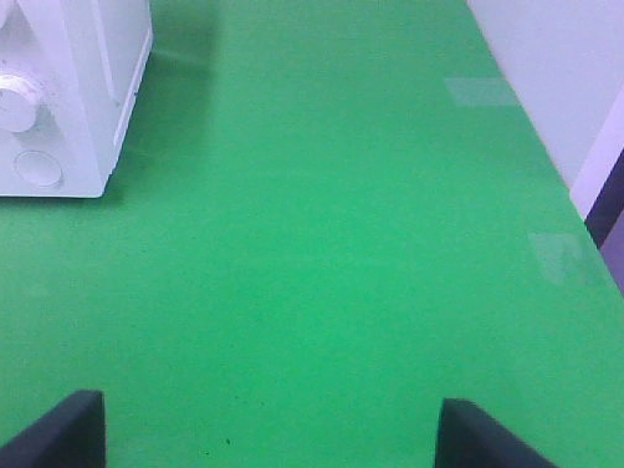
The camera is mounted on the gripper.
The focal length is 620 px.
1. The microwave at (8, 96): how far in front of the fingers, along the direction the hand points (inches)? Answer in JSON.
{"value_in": 13.6}
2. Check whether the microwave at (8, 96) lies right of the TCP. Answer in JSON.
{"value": false}
